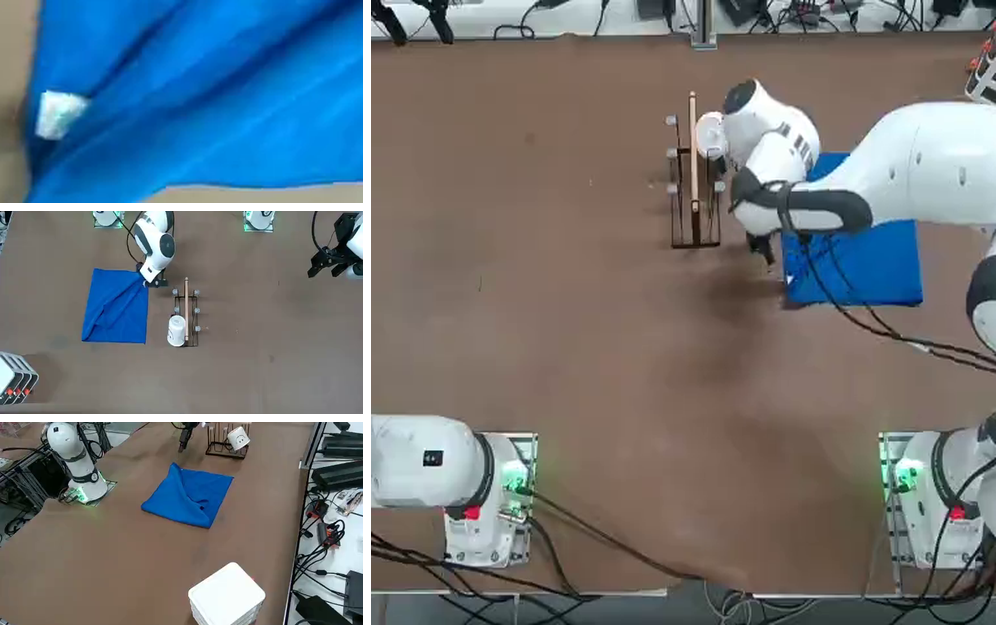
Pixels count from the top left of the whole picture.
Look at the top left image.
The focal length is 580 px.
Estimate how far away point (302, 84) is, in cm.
30.6
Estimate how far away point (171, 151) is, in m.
0.296
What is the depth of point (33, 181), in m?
0.277
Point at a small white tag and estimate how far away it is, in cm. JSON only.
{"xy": [60, 114], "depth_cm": 26.7}
